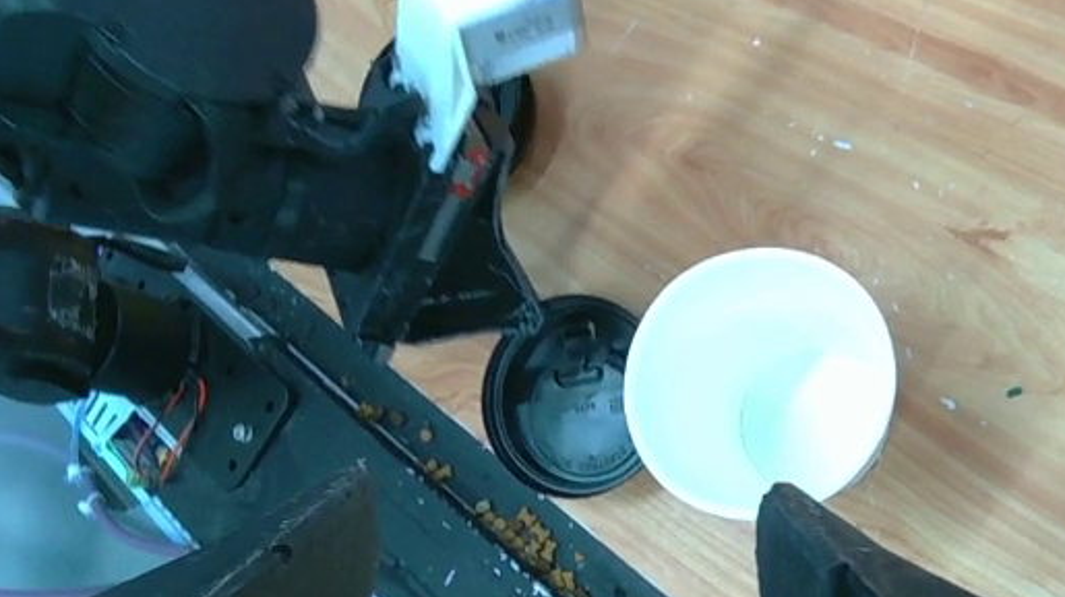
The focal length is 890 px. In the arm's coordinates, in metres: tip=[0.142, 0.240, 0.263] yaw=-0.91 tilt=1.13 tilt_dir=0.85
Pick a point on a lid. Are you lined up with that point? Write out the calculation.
Lid: pixel (555, 368)
Going straight down, the gripper lands at: (820, 539)
Gap right in the picture ≈ -0.113 m
Gap up in the picture ≈ 0.080 m
Picture right, in the arm's axes = (cos(yaw), sin(yaw)) = (cos(-0.91), sin(-0.91)) = (0.614, -0.790)
Picture up, in the arm's axes = (-sin(yaw), cos(yaw)) = (0.790, 0.614)
Move = gap right × picture right + gap up × picture up = -0.113 × (0.614, -0.790) + 0.080 × (0.790, 0.614) = (-0.006, 0.138) m
Target = tip + move = (0.142, 0.240) + (-0.006, 0.138) = (0.136, 0.378) m
Distance to move = √((-0.006)² + 0.138²) = 0.138 m
Lined up (within 0.02 m)? 0.138 ≥ 0.02, so no
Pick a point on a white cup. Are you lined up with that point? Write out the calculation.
White cup: pixel (739, 356)
Going straight down, the gripper lands at: (820, 539)
Gap right in the picture ≈ -0.014 m
Gap up in the picture ≈ 0.064 m
Picture right, in the arm's axes = (cos(yaw), sin(yaw)) = (cos(-0.91), sin(-0.91)) = (0.614, -0.790)
Picture up, in the arm's axes = (-sin(yaw), cos(yaw)) = (0.790, 0.614)
Move = gap right × picture right + gap up × picture up = -0.014 × (0.614, -0.790) + 0.064 × (0.790, 0.614) = (0.042, 0.050) m
Target = tip + move = (0.142, 0.240) + (0.042, 0.050) = (0.184, 0.290) m
Distance to move = √(0.042² + 0.050²) = 0.065 m
Lined up (within 0.02 m)? 0.065 ≥ 0.02, so no
